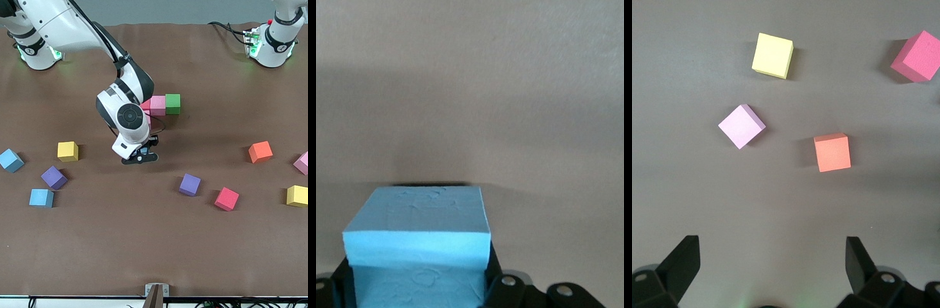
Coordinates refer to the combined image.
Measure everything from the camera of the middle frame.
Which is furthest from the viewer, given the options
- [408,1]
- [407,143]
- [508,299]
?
[407,143]

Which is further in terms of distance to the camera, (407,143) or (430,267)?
(407,143)

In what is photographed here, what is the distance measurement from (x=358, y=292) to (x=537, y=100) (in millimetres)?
135

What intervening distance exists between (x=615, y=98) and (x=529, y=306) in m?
0.128

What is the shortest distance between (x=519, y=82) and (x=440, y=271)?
0.360ft

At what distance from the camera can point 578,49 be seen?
0.170 meters

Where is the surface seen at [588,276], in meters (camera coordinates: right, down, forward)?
(0.081, 0.084, 0.215)

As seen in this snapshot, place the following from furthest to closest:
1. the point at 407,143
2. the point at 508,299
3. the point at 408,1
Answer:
the point at 407,143 → the point at 408,1 → the point at 508,299

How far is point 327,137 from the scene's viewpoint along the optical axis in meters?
0.172

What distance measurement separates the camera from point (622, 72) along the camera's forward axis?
175mm

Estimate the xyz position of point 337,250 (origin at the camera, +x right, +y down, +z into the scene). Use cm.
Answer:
(-8.6, 6.3, 18.8)

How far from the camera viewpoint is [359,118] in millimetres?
170

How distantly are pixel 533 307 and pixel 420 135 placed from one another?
0.107 metres

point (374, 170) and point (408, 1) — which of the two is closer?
point (408, 1)

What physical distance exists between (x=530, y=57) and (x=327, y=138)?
0.127m

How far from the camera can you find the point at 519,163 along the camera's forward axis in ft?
0.614

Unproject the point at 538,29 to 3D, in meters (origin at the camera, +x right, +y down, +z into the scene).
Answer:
(0.037, -0.069, 0.165)

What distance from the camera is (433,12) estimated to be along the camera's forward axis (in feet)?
0.519

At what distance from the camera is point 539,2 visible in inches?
6.34

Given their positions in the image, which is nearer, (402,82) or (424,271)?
(424,271)

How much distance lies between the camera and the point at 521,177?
19.0 cm

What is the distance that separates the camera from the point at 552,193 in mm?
195

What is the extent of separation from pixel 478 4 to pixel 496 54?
2.8 centimetres
